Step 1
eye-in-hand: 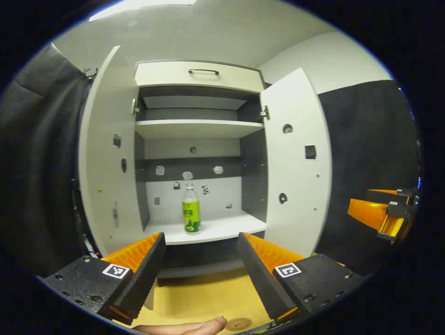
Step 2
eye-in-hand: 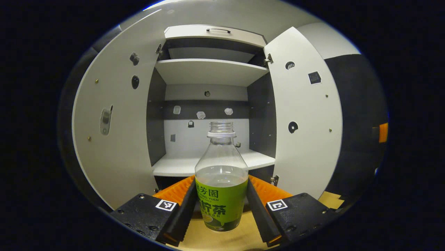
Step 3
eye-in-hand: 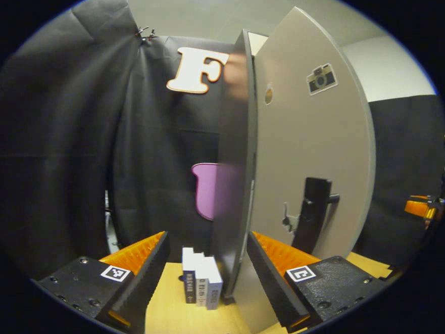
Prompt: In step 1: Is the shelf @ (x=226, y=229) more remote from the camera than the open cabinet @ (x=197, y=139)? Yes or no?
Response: no

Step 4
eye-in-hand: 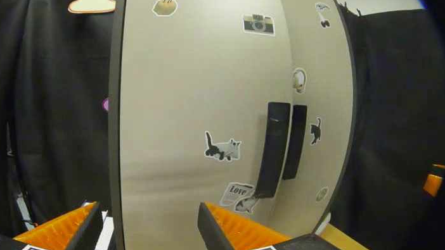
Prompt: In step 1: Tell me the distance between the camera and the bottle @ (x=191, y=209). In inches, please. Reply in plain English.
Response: Close to 18.4 in.

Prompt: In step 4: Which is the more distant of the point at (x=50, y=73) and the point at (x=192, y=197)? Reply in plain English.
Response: The point at (x=50, y=73) is deeper.

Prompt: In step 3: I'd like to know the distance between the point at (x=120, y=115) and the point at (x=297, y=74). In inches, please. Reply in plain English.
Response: Roughly 22.4 in.

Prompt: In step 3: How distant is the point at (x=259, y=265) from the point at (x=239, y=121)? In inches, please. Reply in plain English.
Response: Around 13.5 in.

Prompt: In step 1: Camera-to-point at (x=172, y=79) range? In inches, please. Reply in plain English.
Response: Roughly 15.8 in.

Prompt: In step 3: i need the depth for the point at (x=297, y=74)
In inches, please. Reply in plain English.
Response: Roughly 6.7 in.

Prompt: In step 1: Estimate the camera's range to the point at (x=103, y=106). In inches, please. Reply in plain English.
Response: 6.7 in from the camera.

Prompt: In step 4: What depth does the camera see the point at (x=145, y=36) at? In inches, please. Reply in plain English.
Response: 10.0 in.

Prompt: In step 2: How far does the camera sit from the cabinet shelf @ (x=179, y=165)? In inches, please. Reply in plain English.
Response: The cabinet shelf @ (x=179, y=165) sits about 14.9 in away.

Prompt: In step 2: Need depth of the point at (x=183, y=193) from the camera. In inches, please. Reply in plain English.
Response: 3.6 in, roughly.

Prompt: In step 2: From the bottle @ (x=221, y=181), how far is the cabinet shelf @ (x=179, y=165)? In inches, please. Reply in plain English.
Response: I'd say 13.5 in.

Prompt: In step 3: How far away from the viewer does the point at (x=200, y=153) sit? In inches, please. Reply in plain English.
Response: Somewhere near 24.5 in.

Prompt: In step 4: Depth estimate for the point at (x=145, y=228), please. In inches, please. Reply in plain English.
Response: Maybe 11.7 in.

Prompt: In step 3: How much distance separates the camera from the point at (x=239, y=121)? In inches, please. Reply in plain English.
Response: Estimated at 14.6 in.

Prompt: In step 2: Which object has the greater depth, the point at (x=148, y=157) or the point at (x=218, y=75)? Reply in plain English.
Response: The point at (x=218, y=75) is deeper.

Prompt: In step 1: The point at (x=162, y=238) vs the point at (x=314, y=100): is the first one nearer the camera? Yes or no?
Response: yes

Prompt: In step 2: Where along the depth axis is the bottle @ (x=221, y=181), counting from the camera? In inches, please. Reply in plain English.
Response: Maybe 3.7 in.

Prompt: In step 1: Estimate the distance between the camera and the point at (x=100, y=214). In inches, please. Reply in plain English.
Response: It's 6.3 in away.

